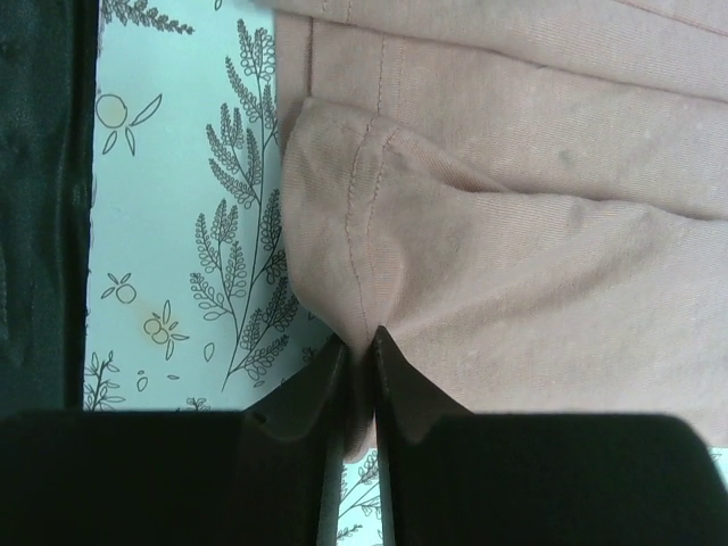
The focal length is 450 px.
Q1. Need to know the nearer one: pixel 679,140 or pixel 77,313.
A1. Pixel 77,313 is in front.

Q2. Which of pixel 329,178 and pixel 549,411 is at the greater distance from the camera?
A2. Pixel 549,411 sits farther back.

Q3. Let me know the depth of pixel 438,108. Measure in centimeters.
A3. Somewhere near 13.6 cm.

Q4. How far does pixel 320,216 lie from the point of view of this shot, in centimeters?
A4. Roughly 13.4 cm.

